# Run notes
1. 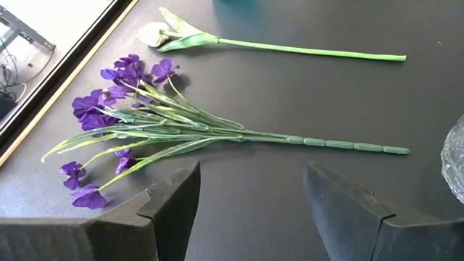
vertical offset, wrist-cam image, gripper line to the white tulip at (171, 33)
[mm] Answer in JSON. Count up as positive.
{"up_mm": 74}
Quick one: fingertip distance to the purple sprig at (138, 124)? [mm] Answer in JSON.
{"result_mm": 191}
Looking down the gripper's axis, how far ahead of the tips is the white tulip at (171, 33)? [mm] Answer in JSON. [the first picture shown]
{"result_mm": 251}
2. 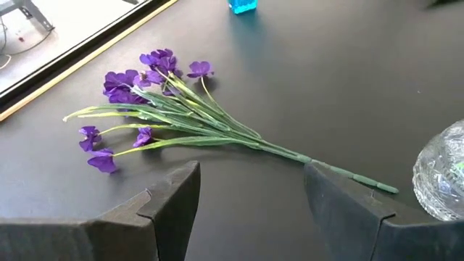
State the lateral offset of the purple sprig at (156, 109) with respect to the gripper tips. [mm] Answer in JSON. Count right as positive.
{"right_mm": -104}
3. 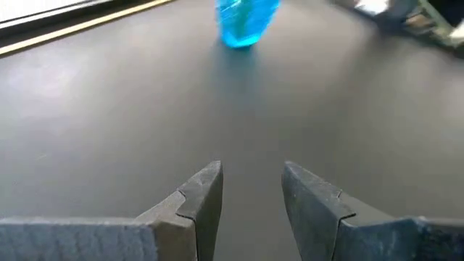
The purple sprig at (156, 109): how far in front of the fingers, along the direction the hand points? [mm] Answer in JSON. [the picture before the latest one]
{"result_mm": 182}
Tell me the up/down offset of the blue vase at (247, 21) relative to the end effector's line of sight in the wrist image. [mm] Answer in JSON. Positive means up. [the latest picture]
{"up_mm": 89}
